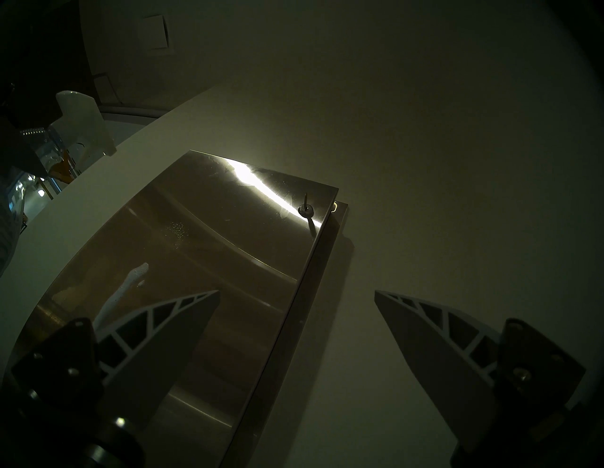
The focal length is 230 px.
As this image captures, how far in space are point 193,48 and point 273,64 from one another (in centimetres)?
67.3

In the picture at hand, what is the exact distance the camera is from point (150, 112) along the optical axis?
1324 mm

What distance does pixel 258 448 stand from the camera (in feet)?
0.665

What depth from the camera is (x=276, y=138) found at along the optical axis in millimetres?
579

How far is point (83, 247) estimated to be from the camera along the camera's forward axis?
282 millimetres

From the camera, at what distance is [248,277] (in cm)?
26.9

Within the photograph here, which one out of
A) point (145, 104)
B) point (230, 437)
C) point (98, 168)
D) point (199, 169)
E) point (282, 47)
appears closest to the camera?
point (230, 437)

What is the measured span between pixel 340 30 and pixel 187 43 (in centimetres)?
98.1

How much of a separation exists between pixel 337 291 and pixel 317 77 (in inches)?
38.06

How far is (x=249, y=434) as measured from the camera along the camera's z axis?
0.688ft

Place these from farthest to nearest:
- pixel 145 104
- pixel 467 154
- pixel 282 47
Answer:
pixel 145 104 > pixel 282 47 > pixel 467 154

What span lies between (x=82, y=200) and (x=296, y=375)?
53.5 cm

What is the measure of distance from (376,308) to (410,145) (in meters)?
0.476

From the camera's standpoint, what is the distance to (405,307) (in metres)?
0.085

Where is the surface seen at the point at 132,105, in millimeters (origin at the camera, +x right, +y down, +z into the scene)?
(-1161, -888, 1401)

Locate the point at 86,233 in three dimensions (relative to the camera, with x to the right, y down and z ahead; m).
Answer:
(-0.382, 0.003, 0.359)

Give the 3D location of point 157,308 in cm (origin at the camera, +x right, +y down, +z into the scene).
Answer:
(-5.1, 2.8, 7.9)

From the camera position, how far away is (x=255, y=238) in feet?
1.002

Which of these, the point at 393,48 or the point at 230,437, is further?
the point at 393,48

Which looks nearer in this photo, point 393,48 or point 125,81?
point 393,48

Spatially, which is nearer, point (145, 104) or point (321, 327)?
point (321, 327)

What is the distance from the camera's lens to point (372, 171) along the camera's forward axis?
0.504 metres

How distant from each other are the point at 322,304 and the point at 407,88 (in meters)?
0.993
